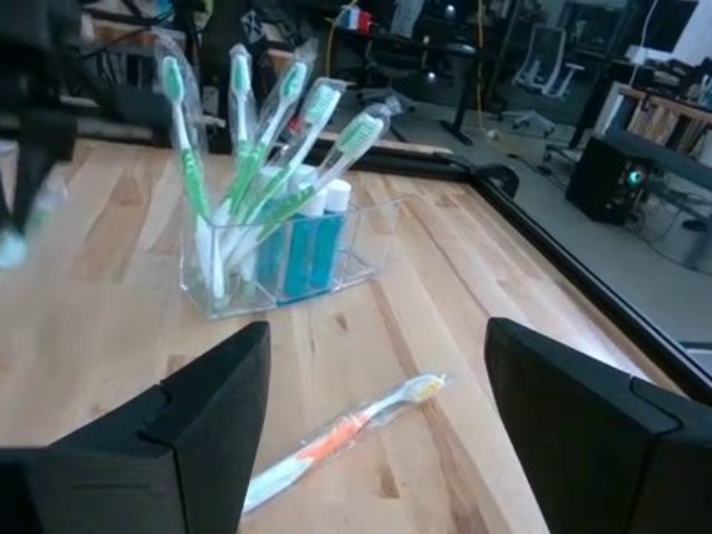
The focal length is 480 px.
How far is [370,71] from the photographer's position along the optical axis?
15.588ft

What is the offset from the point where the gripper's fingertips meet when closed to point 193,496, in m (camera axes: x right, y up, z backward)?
(-0.029, -0.014, 0.044)

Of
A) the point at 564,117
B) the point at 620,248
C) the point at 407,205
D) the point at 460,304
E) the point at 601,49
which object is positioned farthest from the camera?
the point at 564,117

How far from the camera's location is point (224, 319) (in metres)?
0.36

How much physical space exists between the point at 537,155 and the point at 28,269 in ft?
15.75

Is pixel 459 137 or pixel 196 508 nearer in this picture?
pixel 196 508

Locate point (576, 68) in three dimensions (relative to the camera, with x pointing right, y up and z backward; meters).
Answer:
(2.198, 1.979, -4.855)

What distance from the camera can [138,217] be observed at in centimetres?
46.9

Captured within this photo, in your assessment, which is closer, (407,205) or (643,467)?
(643,467)

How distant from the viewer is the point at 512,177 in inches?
29.45

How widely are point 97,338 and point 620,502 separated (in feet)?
1.07

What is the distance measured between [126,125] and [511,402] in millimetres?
307

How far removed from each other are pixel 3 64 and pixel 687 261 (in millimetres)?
3493

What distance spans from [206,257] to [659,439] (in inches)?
12.95

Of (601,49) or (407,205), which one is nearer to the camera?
(407,205)

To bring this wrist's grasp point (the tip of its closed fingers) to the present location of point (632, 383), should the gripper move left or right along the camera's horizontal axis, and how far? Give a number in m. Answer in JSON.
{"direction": "right", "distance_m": 0.036}

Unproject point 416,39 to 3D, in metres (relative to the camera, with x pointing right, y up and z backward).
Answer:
(0.504, 1.921, -4.069)

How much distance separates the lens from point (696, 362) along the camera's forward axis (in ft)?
1.34

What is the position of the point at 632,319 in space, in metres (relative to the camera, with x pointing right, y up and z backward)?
(0.258, -0.049, -0.457)

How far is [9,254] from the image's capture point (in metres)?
0.27

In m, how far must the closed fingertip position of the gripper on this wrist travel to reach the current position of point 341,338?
0.27

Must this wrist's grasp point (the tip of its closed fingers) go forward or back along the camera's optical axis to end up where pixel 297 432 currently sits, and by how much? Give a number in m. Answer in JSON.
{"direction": "forward", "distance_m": 0.177}

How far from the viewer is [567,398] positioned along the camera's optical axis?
8.2 cm

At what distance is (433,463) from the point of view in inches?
11.31

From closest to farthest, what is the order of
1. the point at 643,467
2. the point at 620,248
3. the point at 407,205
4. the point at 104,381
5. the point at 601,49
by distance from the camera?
the point at 643,467, the point at 104,381, the point at 407,205, the point at 620,248, the point at 601,49

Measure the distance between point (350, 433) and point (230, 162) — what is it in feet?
1.51

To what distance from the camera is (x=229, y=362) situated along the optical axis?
0.273 ft
